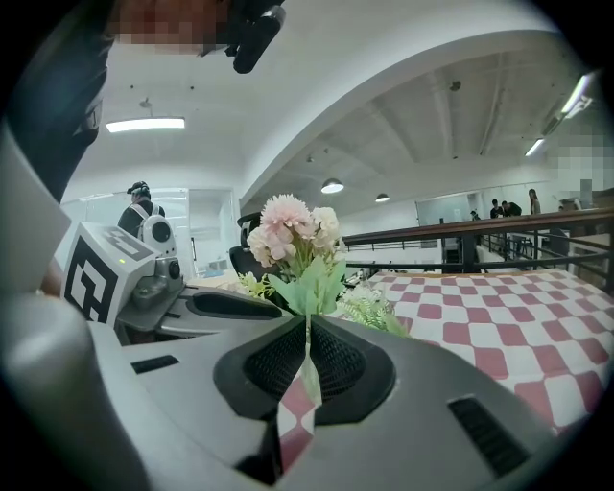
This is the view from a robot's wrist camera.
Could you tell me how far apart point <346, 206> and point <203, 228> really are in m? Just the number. 5.68
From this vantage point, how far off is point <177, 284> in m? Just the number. 0.12
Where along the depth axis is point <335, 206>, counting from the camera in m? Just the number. 6.82
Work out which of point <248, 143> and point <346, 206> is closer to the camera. point <248, 143>
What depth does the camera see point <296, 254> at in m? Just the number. 0.16
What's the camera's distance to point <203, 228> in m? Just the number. 2.86
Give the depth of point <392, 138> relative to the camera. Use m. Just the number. 3.05
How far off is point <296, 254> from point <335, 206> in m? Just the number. 7.03
